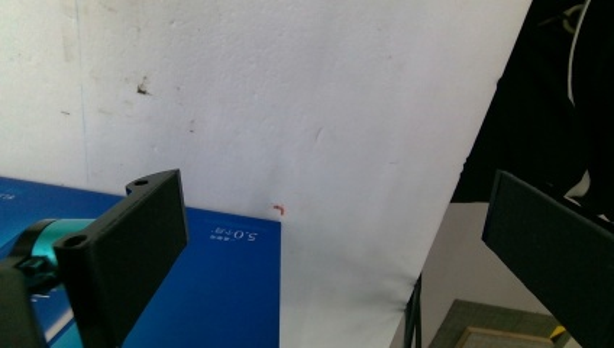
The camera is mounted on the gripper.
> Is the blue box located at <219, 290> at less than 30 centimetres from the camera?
Yep.
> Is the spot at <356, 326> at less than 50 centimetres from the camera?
Yep.
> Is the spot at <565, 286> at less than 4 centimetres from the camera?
Nope.
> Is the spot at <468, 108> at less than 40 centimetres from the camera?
Yep.
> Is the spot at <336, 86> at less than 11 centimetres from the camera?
Nope.
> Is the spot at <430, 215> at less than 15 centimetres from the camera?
Nope.
